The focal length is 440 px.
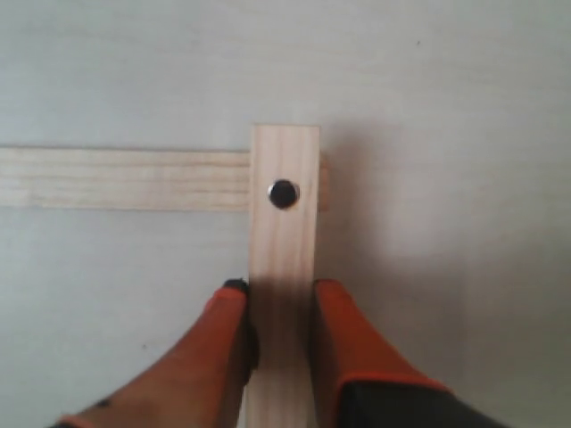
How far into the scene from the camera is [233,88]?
0.428 feet

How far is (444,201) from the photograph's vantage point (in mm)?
135

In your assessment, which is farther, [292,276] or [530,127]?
[530,127]

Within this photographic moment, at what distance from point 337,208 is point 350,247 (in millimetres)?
13

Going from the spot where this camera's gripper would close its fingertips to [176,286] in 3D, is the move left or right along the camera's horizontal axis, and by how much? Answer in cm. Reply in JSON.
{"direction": "left", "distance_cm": 3.2}

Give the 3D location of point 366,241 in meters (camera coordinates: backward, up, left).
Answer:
(-0.136, -0.014, -0.025)

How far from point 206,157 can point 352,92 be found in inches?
1.87

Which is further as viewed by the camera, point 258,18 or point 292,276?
point 258,18

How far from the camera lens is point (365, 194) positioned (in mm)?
134

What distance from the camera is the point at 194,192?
0.125 meters

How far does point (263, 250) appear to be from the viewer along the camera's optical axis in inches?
4.15

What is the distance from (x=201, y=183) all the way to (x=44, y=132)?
0.163ft

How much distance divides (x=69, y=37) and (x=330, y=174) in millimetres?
86

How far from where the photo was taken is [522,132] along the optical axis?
0.437 ft

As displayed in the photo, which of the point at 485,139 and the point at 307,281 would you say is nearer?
the point at 307,281

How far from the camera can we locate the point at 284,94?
131mm

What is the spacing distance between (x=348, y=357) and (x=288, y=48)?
0.295 ft

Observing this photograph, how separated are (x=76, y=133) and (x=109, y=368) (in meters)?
0.072

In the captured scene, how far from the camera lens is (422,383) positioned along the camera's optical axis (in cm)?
6.6

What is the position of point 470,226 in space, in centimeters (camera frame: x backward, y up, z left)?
(-13.6, -1.0, -5.7)

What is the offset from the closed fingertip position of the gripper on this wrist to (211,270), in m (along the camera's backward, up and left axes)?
(-0.014, 0.009, 0.022)

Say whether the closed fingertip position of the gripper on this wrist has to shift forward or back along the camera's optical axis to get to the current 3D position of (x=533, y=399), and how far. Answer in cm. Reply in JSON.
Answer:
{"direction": "forward", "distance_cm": 2.1}

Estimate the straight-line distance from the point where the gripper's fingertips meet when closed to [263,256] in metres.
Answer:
0.023

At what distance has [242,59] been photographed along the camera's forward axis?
13.0 cm

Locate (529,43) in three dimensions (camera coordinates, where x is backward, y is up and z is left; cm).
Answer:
(-13.1, 4.5, -7.2)
